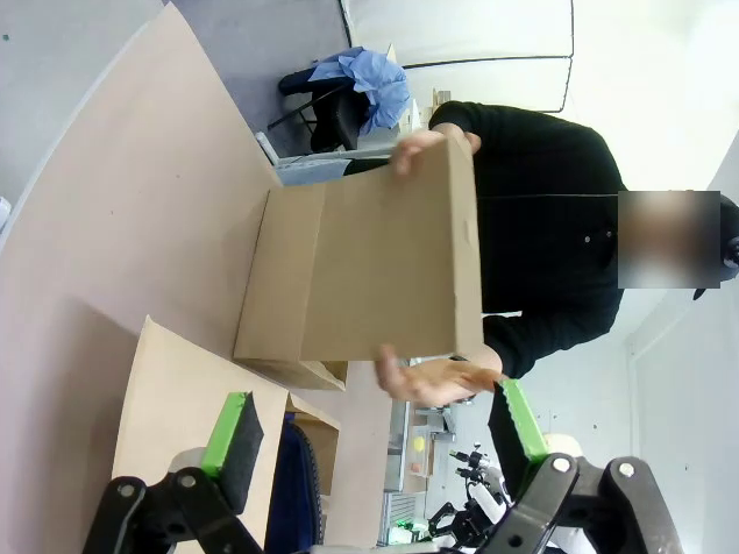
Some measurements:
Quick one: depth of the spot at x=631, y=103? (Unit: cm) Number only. 282.9
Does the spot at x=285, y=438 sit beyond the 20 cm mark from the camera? Yep.
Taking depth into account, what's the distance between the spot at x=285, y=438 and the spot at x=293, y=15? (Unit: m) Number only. 2.665
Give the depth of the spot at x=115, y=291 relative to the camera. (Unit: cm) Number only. 30.0
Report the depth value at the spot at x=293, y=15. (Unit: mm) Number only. 2313
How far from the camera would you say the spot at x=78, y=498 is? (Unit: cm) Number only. 23.3
